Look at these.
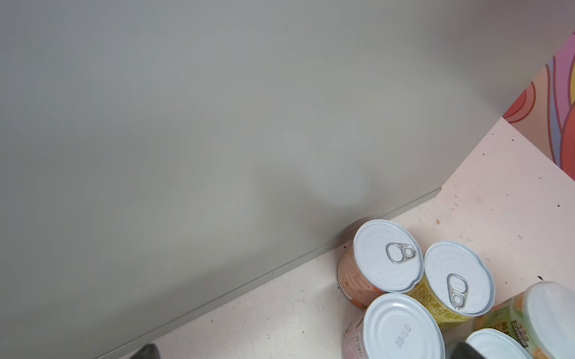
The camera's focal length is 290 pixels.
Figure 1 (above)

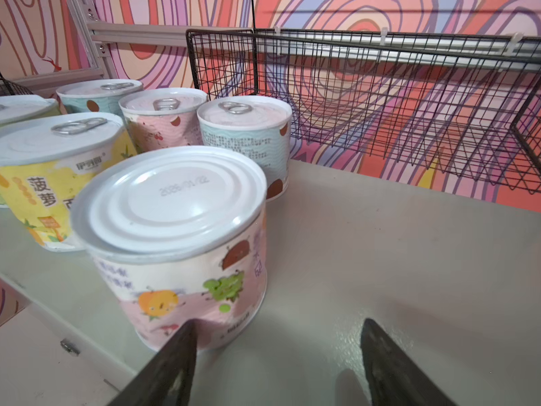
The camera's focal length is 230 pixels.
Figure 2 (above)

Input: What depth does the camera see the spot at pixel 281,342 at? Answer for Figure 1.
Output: 0.284m
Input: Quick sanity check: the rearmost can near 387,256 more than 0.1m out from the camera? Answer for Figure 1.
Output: yes
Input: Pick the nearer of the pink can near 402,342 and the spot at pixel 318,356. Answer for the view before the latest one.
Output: the pink can near 402,342
